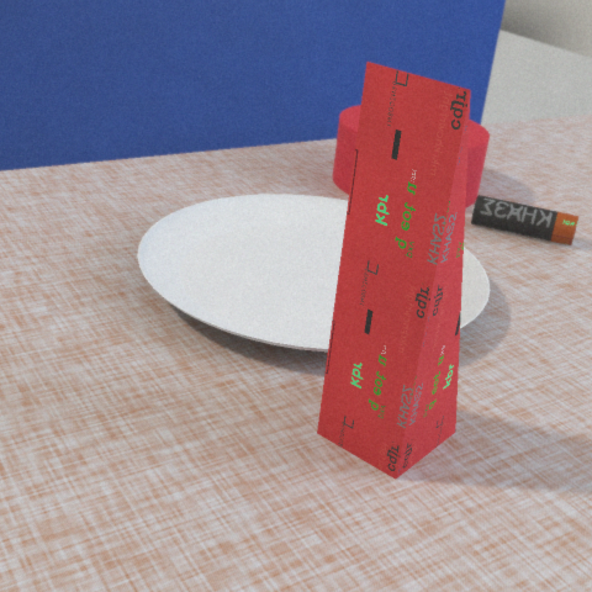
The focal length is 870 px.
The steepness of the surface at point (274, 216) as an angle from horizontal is 22°.
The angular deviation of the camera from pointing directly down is 63°.
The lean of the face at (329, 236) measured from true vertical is 90°.
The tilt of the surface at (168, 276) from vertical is 68°.
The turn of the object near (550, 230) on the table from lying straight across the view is 20°.
